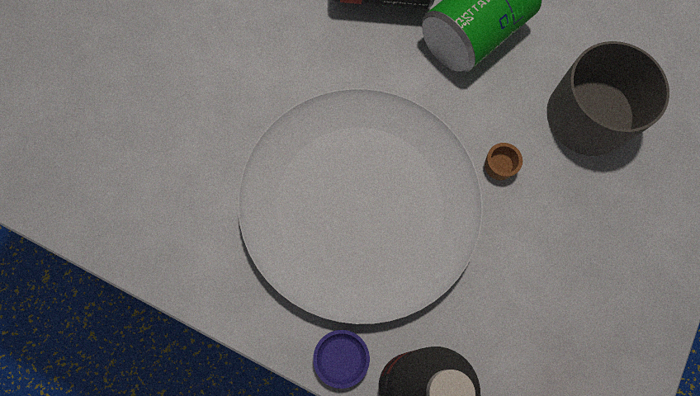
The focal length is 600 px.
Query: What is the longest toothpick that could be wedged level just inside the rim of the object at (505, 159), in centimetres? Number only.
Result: 2.8
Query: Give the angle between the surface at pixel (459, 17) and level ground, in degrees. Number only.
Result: 2
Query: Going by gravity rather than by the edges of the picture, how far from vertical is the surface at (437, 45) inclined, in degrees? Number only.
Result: 0
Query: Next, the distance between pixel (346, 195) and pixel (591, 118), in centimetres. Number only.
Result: 24.5
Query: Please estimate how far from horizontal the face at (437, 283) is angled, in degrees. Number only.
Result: 30
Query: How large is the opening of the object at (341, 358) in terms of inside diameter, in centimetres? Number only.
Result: 4.5
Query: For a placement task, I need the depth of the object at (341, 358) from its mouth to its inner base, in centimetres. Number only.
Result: 1.0
